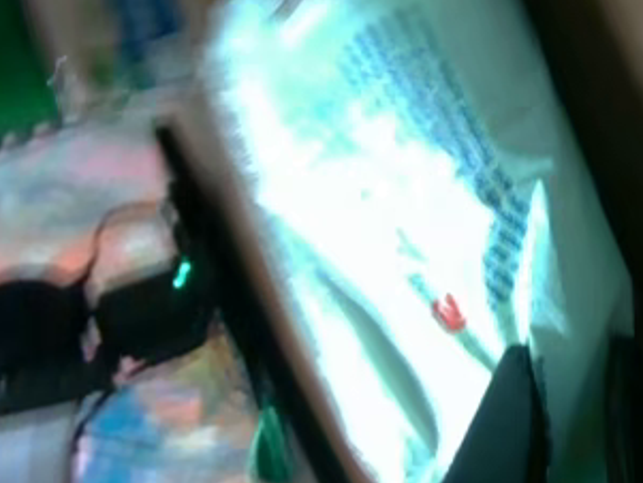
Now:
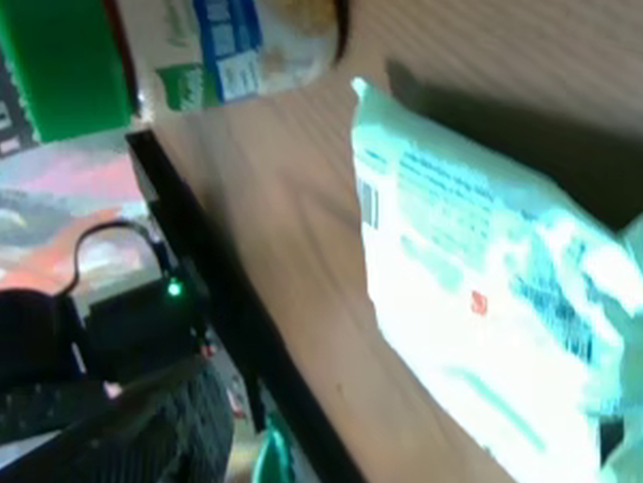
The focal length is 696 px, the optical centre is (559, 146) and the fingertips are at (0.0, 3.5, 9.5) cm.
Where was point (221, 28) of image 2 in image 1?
[141, 11]
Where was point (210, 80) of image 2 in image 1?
[133, 58]
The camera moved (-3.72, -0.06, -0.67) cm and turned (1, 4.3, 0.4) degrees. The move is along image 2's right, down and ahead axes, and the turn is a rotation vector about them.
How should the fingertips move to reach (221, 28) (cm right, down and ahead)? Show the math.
Same point in image 1: (141, 11)
Lens distortion: small
With the camera's turn undone = (141, 11) rotated by (-1, -4.3, -0.4) degrees = (67, 20)
Shift in x = 67 - 221 = -154 px
Pixels from centre = 67 - 559 = -492 px
Depth = (focal length · move right - pixels from centre · move ahead) / shift = (696 · (-3.72) - (-492) · (-0.67)) / (-154) = (-2589.12 - 329.64) / (-154) = -2918.76 / (-154) = 19.0 cm
Right of the camera = (x - centre x) · depth / focal length = (221 - 559) · 19.0 / 696 = -9.2 cm
Down from the camera = (y - centre y) · depth / focal length = (28 - 146) · 19.0 / 696 = -3.2 cm
From the fingertips = (right, down, depth) - fingertips = (-9.2, -3.2, 19.0) - (0.0, 3.5, 9.5) = (-9.2, -6.7, 9.5) cm
Between the fingers? no
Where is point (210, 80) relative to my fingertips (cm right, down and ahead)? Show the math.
Same point in image 1: (133, 58)
Lens distortion: small
With the camera's turn undone = (133, 58) rotated by (-1, -4.3, -0.4) degrees = (58, 69)
Shift in x = 58 - 210 = -152 px
Pixels from centre = 58 - 559 = -501 px
Depth = (focal length · move right - pixels from centre · move ahead) / shift = (696 · (-3.72) - (-501) · (-0.67)) / (-152) = (-2589.12 - 335.67) / (-152) = -2924.79 / (-152) = 19.2 cm
Right of the camera = (x - centre x) · depth / focal length = (210 - 559) · 19.2 / 696 = -9.6 cm
Down from the camera = (y - centre y) · depth / focal length = (80 - 146) · 19.2 / 696 = -1.8 cm
From the fingertips = (right, down, depth) - fingertips = (-9.6, -1.8, 19.2) - (0.0, 3.5, 9.5) = (-9.6, -5.3, 9.7) cm
Between the fingers? no
